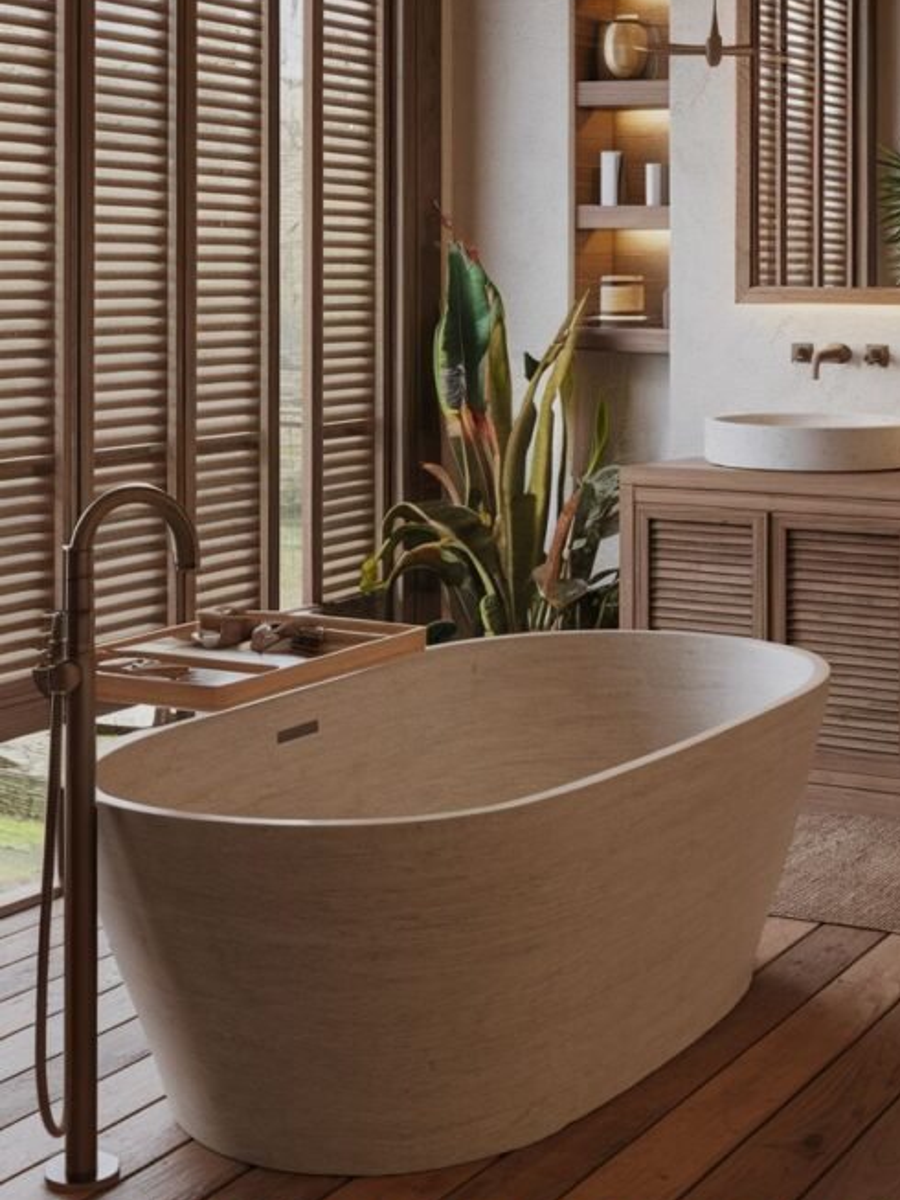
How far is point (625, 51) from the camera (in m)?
5.652
